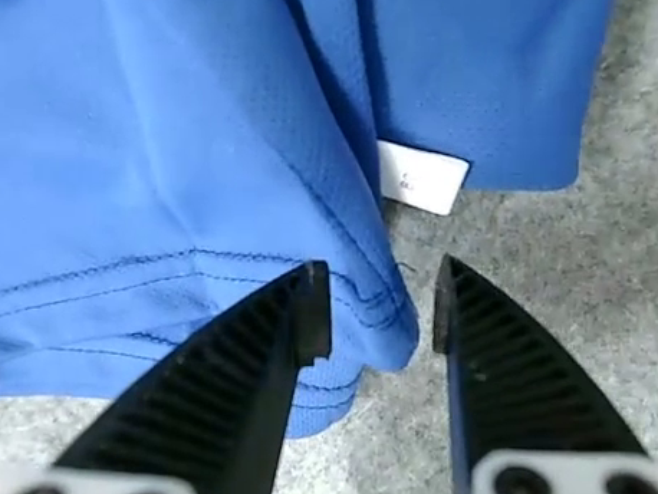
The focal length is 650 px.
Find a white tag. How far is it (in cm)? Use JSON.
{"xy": [423, 178], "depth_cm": 13.8}
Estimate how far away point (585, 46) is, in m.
0.127
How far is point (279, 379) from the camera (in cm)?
10.7
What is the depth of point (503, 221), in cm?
16.7
